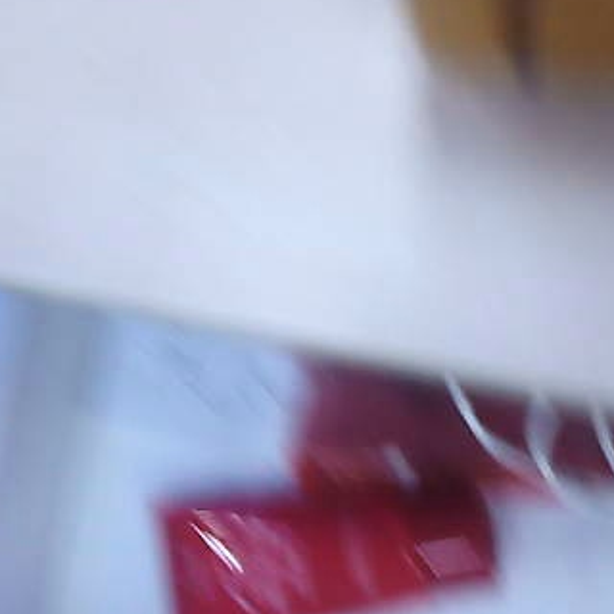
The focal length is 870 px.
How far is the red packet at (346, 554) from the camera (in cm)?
31.4
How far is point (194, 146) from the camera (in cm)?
16.7
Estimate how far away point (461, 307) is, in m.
0.153
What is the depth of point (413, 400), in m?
0.304
